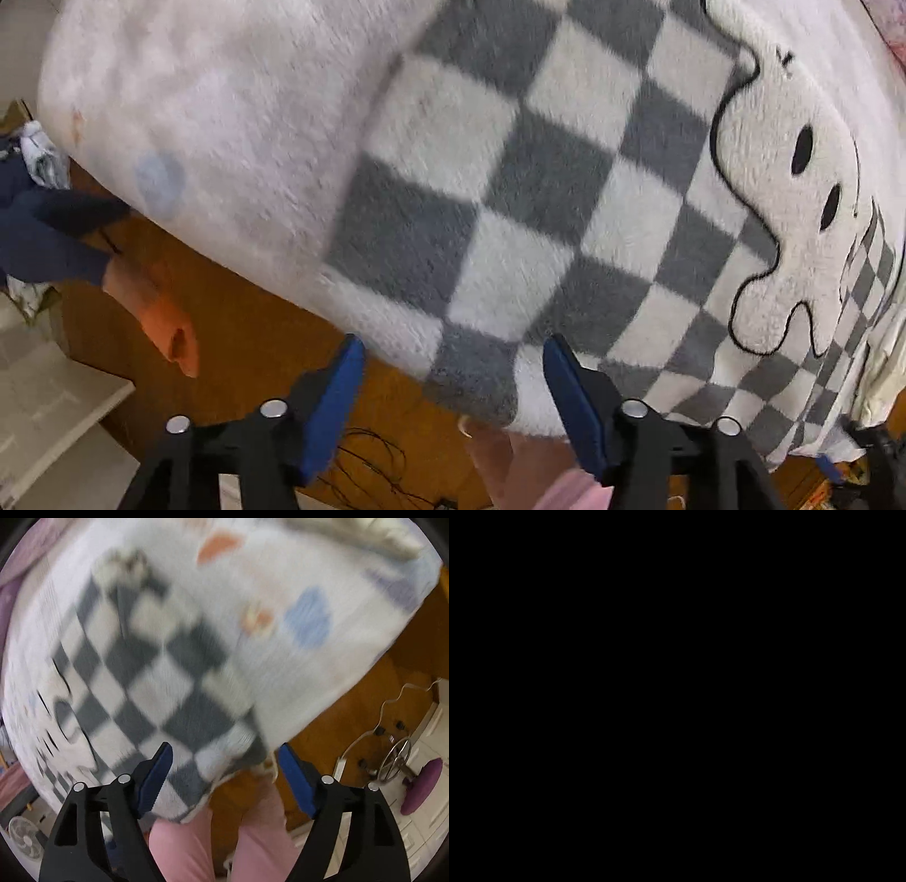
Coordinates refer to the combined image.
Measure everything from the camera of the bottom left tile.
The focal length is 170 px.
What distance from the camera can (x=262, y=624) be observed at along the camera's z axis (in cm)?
17.7

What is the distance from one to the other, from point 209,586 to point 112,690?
7.10 inches

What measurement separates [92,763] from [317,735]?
833 millimetres

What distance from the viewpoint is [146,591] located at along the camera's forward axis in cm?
16.0

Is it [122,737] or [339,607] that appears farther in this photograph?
[122,737]

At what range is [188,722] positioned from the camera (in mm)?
199

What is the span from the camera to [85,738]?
21.6cm

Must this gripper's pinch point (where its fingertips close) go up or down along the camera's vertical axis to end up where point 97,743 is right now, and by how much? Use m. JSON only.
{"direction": "down", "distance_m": 0.032}

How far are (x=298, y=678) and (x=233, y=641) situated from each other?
0.087 meters

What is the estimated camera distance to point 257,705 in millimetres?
202

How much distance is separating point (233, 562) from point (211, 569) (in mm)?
28

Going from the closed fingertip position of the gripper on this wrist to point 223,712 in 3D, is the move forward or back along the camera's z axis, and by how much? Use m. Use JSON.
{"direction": "forward", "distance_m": 0.061}

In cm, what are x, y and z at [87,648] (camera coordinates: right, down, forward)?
(-19.8, -7.6, 18.4)

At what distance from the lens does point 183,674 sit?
0.607ft

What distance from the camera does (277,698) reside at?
7.88 inches

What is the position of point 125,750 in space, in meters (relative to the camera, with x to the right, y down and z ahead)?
(-0.146, 0.074, 0.220)

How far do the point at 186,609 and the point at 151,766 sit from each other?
0.162 m

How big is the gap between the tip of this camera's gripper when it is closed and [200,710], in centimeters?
7.4

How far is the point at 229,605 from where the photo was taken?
173 millimetres

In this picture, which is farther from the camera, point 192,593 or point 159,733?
point 159,733

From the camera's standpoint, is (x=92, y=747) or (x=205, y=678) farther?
(x=92, y=747)

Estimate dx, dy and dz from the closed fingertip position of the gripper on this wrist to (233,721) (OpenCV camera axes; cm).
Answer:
(0.9, -1.4, 6.2)

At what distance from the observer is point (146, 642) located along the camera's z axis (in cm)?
17.8

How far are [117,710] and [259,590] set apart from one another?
23.4cm

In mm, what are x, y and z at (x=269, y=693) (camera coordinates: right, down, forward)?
(52, -9, 198)
